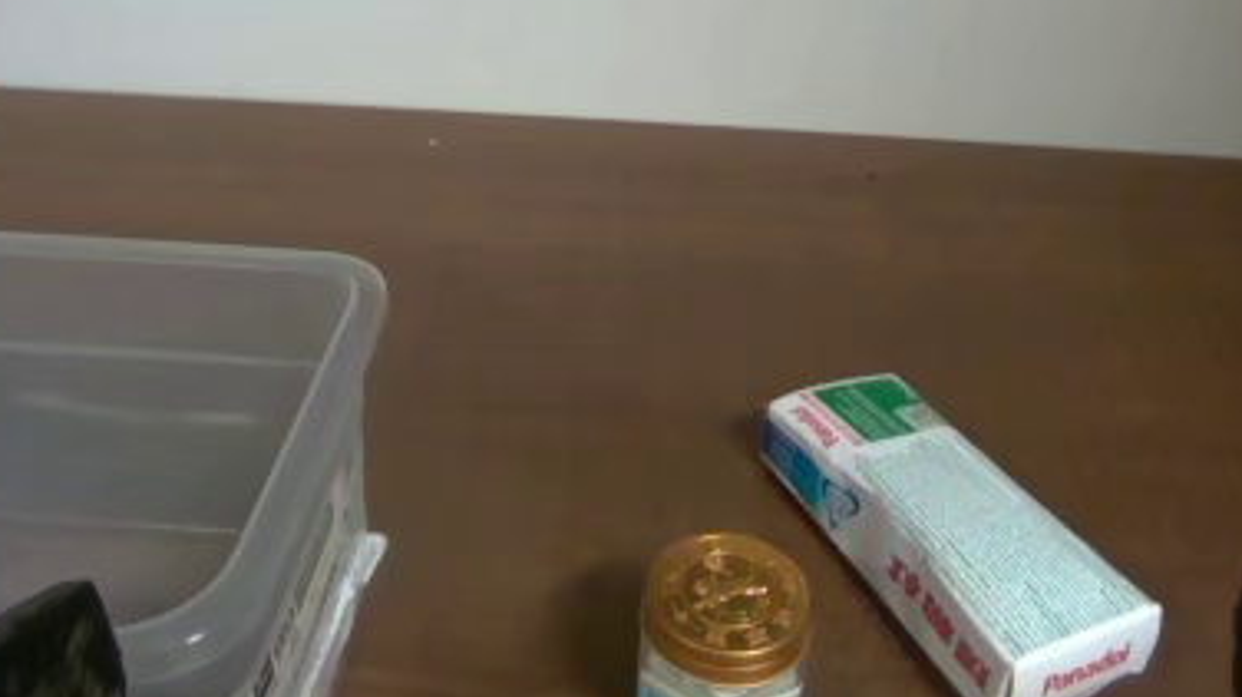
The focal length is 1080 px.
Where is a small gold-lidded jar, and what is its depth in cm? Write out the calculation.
Pixel: (725, 602)
Edges: (643, 656), (801, 665)
Span in pixels = sqrt((801 - 643)^2 + (665 - 656)^2) = 158 px
True span ≈ 3.7 cm
Depth = focal length * true span / span in pixels = 1080 * 3.7 / 158 = 25.3 cm
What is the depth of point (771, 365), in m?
0.424
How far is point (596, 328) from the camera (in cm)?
44.2
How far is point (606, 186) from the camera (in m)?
0.552
